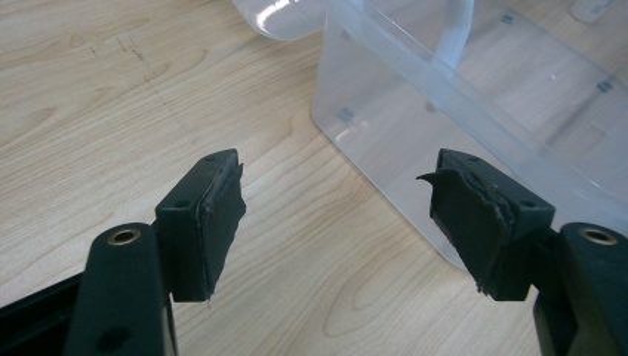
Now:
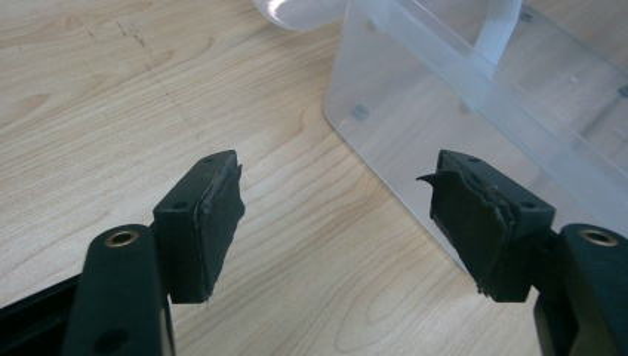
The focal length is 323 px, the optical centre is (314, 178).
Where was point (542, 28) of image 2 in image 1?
[523, 29]
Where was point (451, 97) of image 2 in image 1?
[419, 97]
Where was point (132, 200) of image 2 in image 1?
[134, 202]
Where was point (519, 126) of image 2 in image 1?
[476, 121]
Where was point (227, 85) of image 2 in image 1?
[220, 93]
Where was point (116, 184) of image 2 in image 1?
[118, 188]
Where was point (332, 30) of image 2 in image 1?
[319, 38]
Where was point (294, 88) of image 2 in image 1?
[283, 94]
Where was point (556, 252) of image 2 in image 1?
on the gripper
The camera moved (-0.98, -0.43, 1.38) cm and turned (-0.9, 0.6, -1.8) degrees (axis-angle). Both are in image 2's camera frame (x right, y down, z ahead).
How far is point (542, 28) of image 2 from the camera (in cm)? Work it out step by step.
Match in image 1: (523, 29)
Lens distortion: small
With the camera's turn undone = (523, 29) rotated by (0.9, -0.6, 1.8) degrees = (524, 30)
Disparity in x = 524 - 542 = -18 px
Pixels from centre = 524 - 314 = 210 px
Depth = (focal length × move right - pixels from centre × move ahead) / disparity = (323 × (-0.98) - 210 × 1.38) / (-18) = (-316.54 - 289.8) / (-18) = -606.34 / (-18) = 33.7 cm
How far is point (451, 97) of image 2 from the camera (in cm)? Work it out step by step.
Match in image 1: (419, 97)
Lens distortion: small
With the camera's turn undone = (419, 97) rotated by (0.9, -0.6, 1.8) degrees = (418, 95)
Disparity in x = 418 - 451 = -33 px
Pixels from centre = 418 - 314 = 104 px
Depth = (focal length × move right - pixels from centre × move ahead) / disparity = (323 × (-0.98) - 104 × 1.38) / (-33) = (-316.54 - 143.52) / (-33) = -460.06 / (-33) = 13.9 cm
